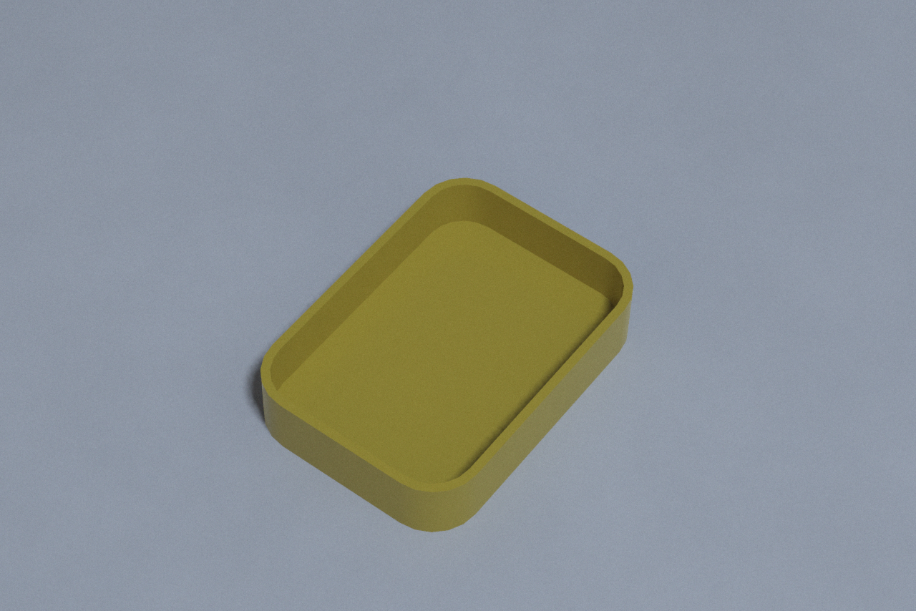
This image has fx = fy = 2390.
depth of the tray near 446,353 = 623 mm
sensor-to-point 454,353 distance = 623 mm
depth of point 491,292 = 635 mm
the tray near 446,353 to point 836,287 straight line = 108 mm
